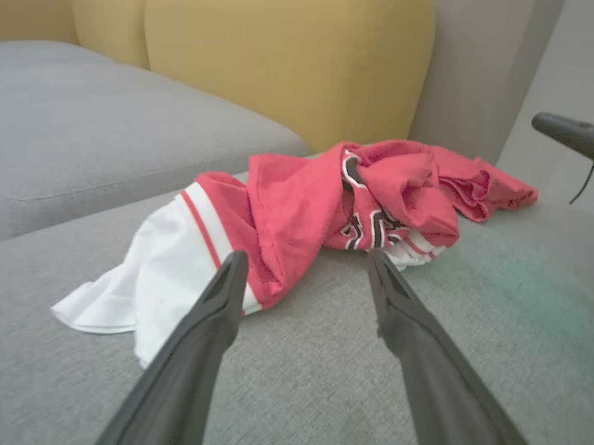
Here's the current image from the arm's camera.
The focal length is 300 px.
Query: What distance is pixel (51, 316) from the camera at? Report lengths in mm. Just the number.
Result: 183
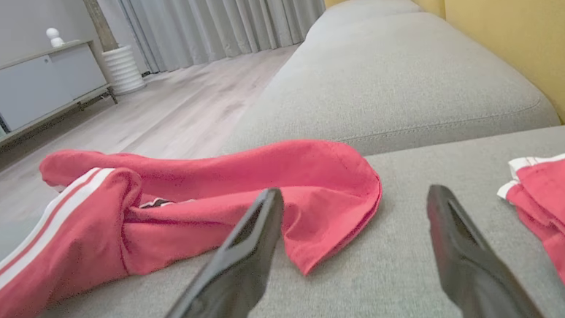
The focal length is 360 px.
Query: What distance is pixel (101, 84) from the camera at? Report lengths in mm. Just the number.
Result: 2867
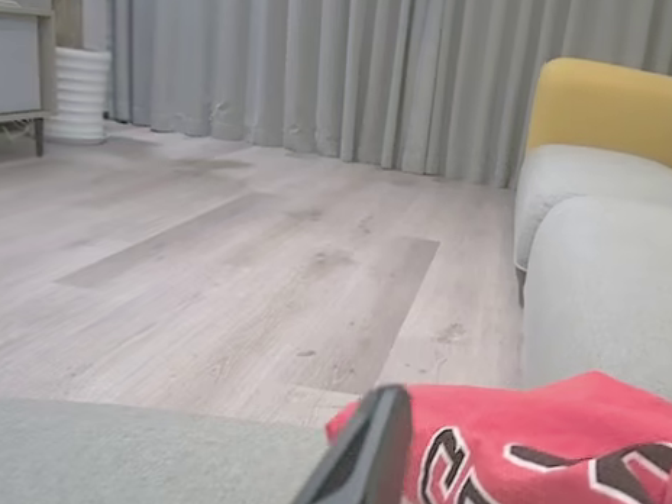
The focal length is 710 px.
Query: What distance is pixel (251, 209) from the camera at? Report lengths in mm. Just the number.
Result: 2493
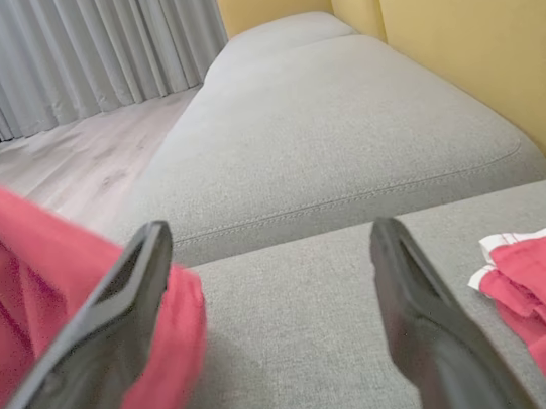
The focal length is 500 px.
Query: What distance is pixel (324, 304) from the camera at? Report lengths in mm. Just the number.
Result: 321
